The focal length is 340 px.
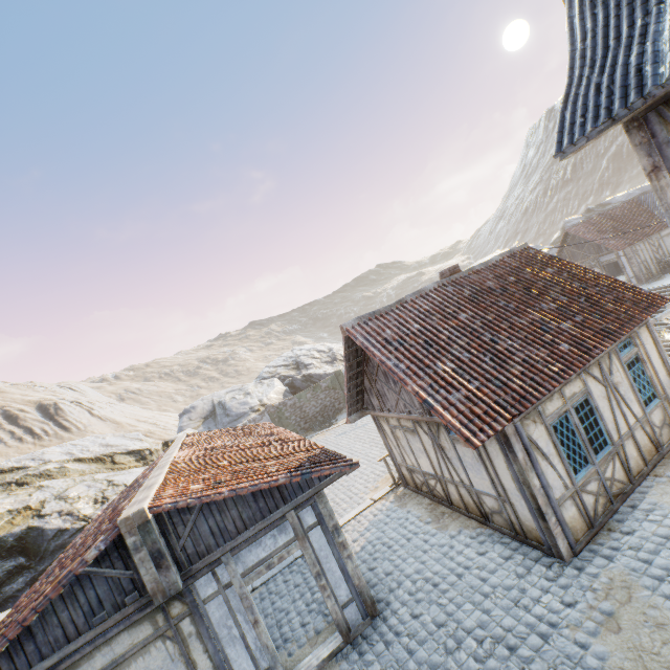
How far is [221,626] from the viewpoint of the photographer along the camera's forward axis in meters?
6.21

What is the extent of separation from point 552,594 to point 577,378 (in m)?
4.21

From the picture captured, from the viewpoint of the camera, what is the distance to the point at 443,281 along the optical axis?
10.2 metres

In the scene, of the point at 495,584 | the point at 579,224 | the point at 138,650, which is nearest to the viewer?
the point at 138,650

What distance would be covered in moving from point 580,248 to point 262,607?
31.7 m

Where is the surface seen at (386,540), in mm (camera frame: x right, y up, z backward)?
(1467, -5824, -9484)

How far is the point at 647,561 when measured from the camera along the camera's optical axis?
5859 mm

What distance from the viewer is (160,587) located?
18.8 ft

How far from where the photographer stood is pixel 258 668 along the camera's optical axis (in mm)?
6266

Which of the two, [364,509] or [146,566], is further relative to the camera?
[364,509]

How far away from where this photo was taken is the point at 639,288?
946cm

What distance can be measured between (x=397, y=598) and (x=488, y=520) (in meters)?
2.80

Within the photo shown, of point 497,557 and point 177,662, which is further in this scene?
point 497,557

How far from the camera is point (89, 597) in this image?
5.61 metres

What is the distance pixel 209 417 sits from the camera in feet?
93.7

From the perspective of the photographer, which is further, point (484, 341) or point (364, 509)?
point (364, 509)

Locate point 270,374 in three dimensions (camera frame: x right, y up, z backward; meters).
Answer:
(-6.90, -4.21, -35.91)

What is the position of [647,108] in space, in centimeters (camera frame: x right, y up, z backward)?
(439, 319, -471)

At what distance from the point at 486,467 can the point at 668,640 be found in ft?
10.9

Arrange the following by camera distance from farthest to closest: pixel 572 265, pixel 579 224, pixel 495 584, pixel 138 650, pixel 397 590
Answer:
pixel 579 224
pixel 572 265
pixel 397 590
pixel 495 584
pixel 138 650

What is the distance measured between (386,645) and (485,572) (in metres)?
2.47

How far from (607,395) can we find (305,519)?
24.0 ft

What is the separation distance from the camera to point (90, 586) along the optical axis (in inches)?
222
